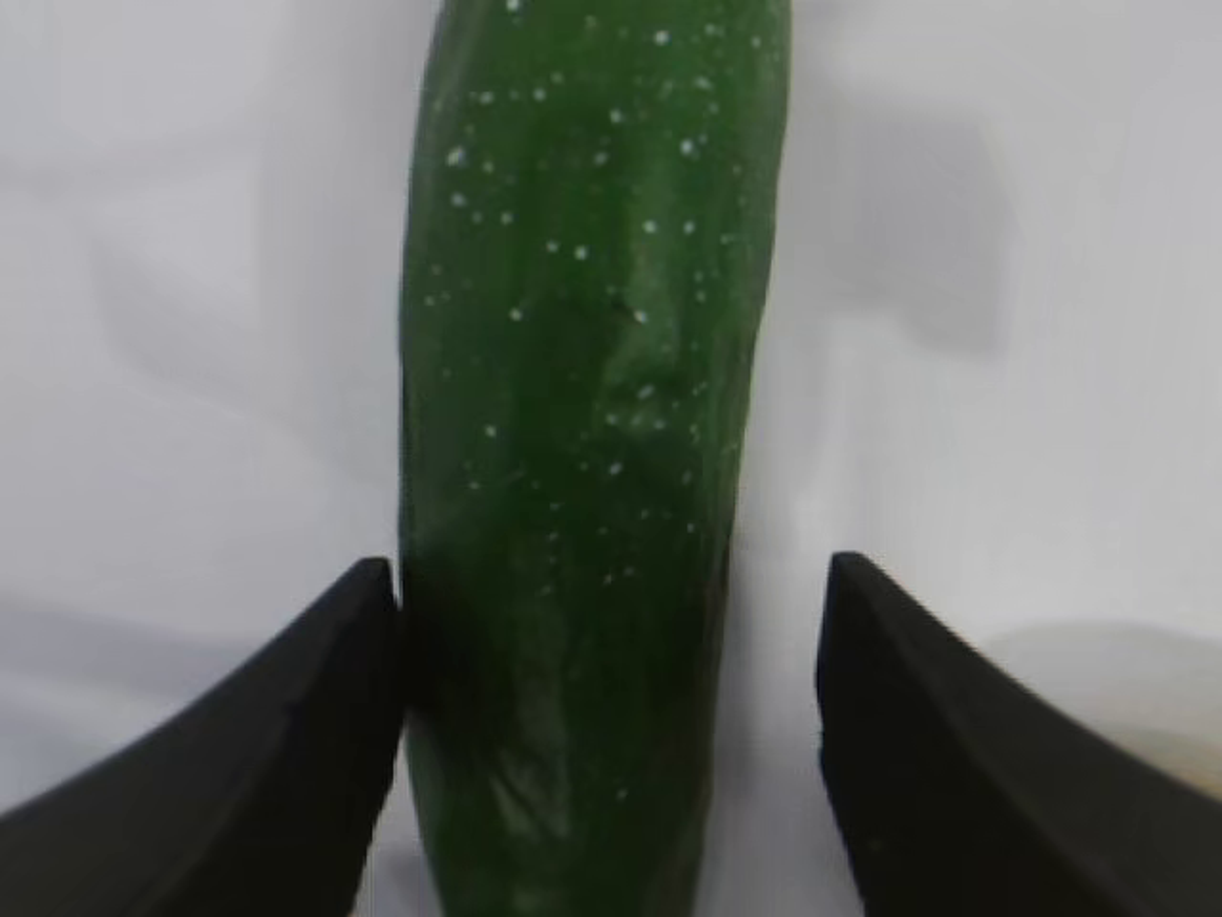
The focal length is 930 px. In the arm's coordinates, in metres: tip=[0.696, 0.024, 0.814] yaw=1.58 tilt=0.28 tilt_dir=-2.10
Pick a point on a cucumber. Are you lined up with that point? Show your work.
Cucumber: at (583, 440)
Where the gripper would land: (605, 620)
Gap right in the image ≈ 0.000 m
Gap up in the image ≈ 0.028 m
Image right, in the arm's axes = (cos(yaw), sin(yaw)) = (cos(1.58), sin(1.58)) = (-0.009, 1.000)
Image up, in the arm's axes = (-sin(yaw), cos(yaw)) = (-1.000, -0.009)
Move = gap right × image right + gap up × image up = 0.000 × (-0.009, 1.000) + 0.028 × (-1.000, -0.009) = (-0.028, 0.000) m
New position = tip + move = (0.696, 0.024) + (-0.028, 0.000) = (0.668, 0.024) m
Distance to move = √((-0.028)² + 0.000²) = 0.028 m
Lined up (within 0.02 m)? 0.028 ≥ 0.02, so no
